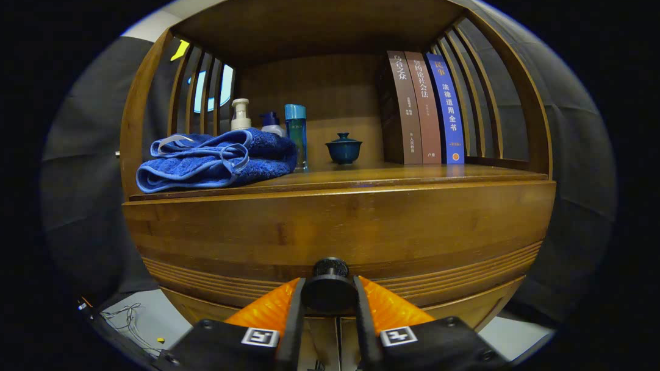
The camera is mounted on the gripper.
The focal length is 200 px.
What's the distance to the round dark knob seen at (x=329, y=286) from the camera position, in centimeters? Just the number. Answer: 11.1
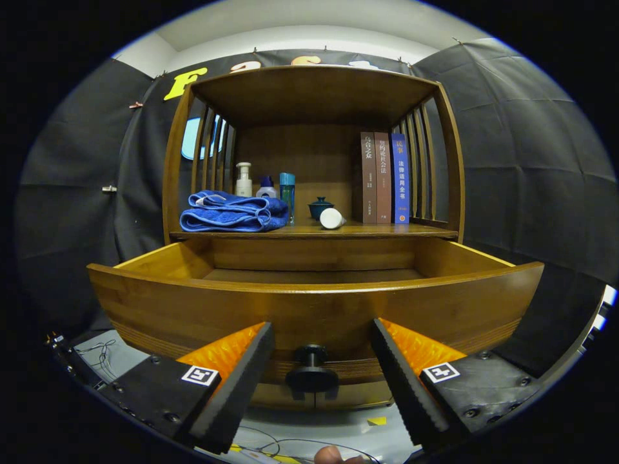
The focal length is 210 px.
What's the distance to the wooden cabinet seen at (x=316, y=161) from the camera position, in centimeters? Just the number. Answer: 64.0
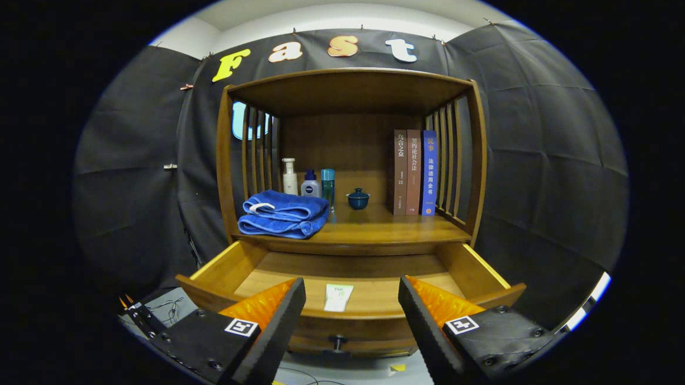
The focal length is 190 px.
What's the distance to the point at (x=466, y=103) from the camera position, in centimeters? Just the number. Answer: 82.5
